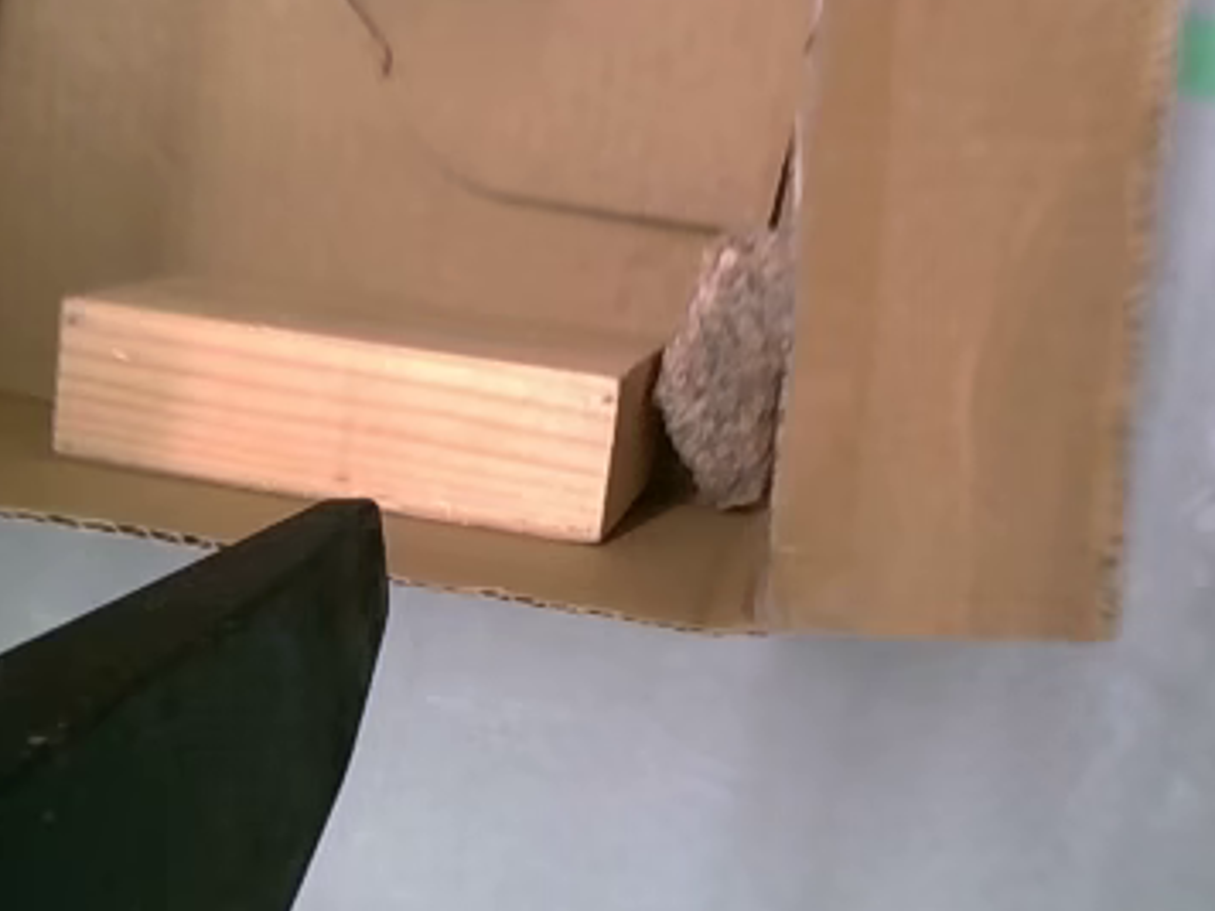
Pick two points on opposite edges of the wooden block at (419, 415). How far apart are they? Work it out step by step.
Real span ≈ 12.8 cm
Endpoints: (58, 367), (650, 446)
Span in pixels = √((650 - 58)² + (446 - 367)²) = 597 px
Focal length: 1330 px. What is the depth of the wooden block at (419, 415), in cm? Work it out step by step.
Depth = focal length · real span / span in pixels = 1330 · 12.8 / 597 = 28.5 cm
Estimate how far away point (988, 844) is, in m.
0.330
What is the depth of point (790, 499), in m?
0.223
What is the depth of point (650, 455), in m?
0.312
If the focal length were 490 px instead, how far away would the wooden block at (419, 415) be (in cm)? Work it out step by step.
Depth = focal length · real span / span in pixels = 490 · 12.8 / 597 = 10.5 cm
